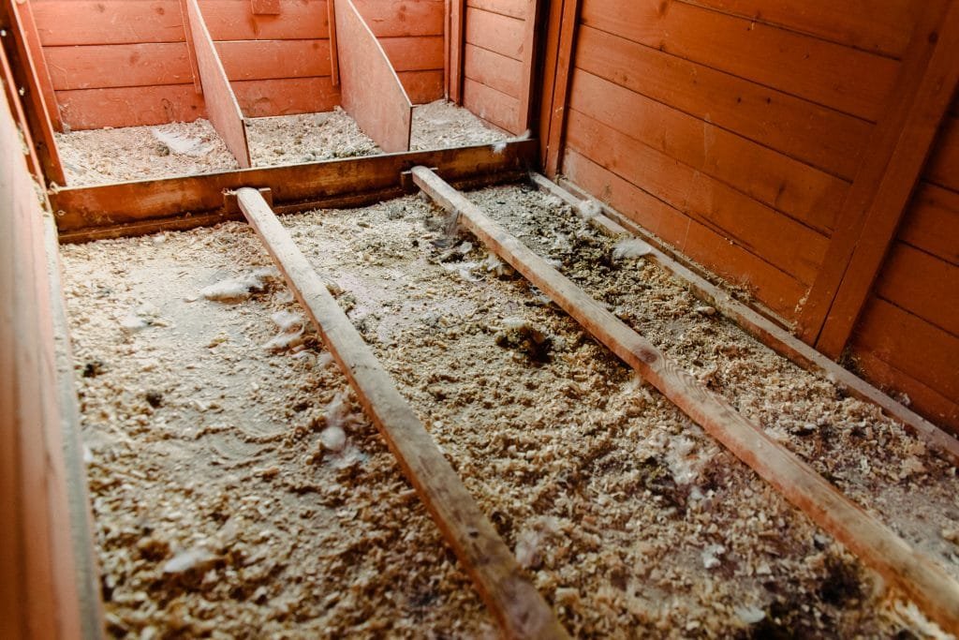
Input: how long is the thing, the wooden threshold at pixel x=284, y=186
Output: 0.87 meters
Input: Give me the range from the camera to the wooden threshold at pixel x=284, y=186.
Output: 1.48 meters
